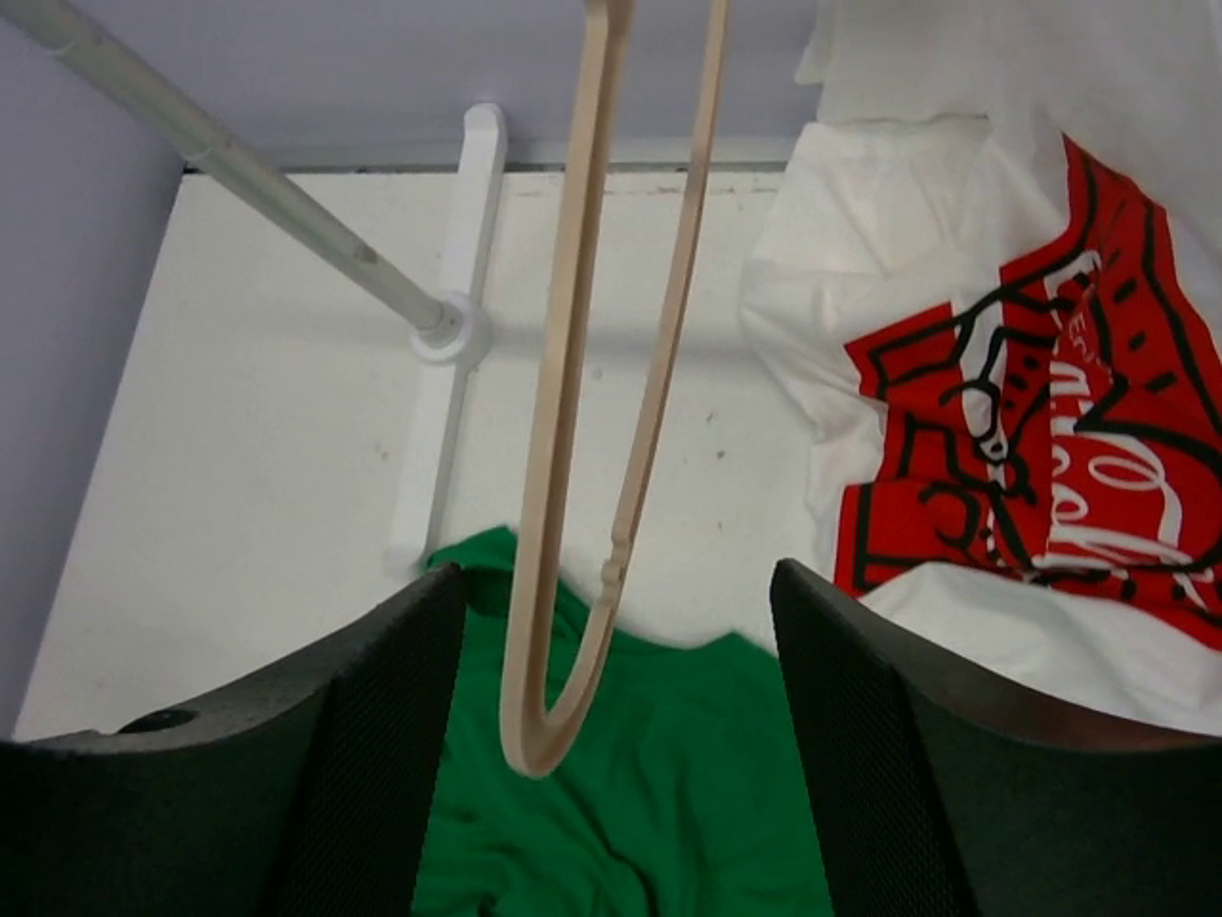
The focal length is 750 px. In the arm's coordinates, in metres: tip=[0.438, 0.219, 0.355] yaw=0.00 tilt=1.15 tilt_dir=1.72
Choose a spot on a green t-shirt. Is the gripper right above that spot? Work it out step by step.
Green t-shirt: at (673, 812)
Where the gripper would land: (800, 629)
Gap right in the image ≈ -0.072 m
Gap up in the image ≈ -0.102 m
Image right, in the arm's axes = (cos(yaw), sin(yaw)) = (cos(0.00), sin(0.00)) = (1.000, 0.000)
Image up, in the arm's axes = (-sin(yaw), cos(yaw)) = (0.000, 1.000)
Move = gap right × image right + gap up × image up = -0.072 × (1.000, 0.000) + (-0.102) × (0.000, 1.000) = (-0.072, -0.102) m
Target = tip + move = (0.438, 0.219) + (-0.072, -0.102) = (0.366, 0.117) m
Distance to move = √((-0.072)² + (-0.102)²) = 0.125 m
Lined up (within 0.02 m)? 0.125 ≥ 0.02, so no
